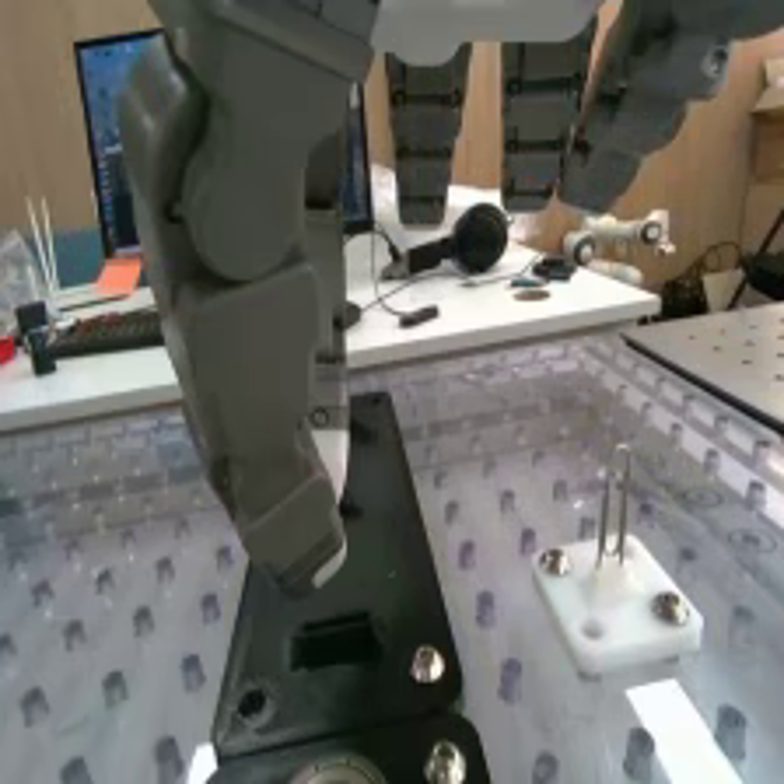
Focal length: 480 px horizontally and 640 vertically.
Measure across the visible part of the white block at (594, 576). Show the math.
Physical size ≈ 4.0 cm
Edges: (545, 599), (650, 552)
Size in pixels = √((650 − 545)² + (599 − 552)²) = 115 px
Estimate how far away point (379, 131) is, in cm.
248.8
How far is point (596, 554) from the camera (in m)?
0.158
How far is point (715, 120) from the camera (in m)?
2.628
